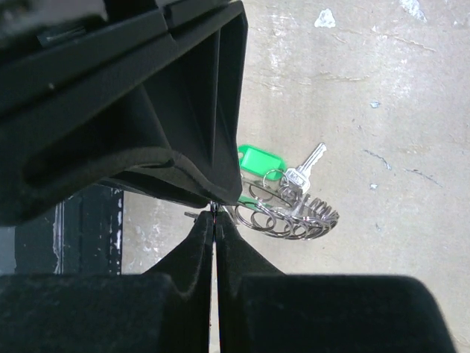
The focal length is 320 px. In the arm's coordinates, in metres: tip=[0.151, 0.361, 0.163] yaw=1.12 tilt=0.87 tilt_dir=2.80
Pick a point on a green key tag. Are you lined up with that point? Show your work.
Green key tag: pixel (257, 162)
Where the gripper would land if it went straight down: (238, 195)
Gap right in the picture ~ 0.017 m
Gap up in the picture ~ 0.031 m
Picture right, in the arm's axes = (cos(yaw), sin(yaw)) = (cos(1.12), sin(1.12)) = (0.436, 0.900)
Picture up, in the arm's axes = (-sin(yaw), cos(yaw)) = (-0.900, 0.436)
Move = gap right * picture right + gap up * picture up = 0.017 * (0.436, 0.900) + 0.031 * (-0.900, 0.436) = (-0.020, 0.029) m
Goal = tip + move = (0.151, 0.361) + (-0.020, 0.029) = (0.131, 0.390) m
Distance to move = sqrt((-0.020)**2 + 0.029**2) = 0.035 m
Lined up (within 0.02 m)? 0.035 >= 0.02, so no
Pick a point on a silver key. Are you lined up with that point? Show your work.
Silver key: pixel (299, 173)
Where the gripper would land if it went straight down: (238, 195)
Gap right in the picture ~ 0.053 m
Gap up in the picture ~ 0.020 m
Picture right, in the arm's axes = (cos(yaw), sin(yaw)) = (cos(1.12), sin(1.12)) = (0.436, 0.900)
Picture up, in the arm's axes = (-sin(yaw), cos(yaw)) = (-0.900, 0.436)
Move = gap right * picture right + gap up * picture up = 0.053 * (0.436, 0.900) + 0.020 * (-0.900, 0.436) = (0.005, 0.056) m
Goal = tip + move = (0.151, 0.361) + (0.005, 0.056) = (0.156, 0.417) m
Distance to move = sqrt(0.005**2 + 0.056**2) = 0.056 m
Lined up (within 0.02 m)? 0.056 >= 0.02, so no
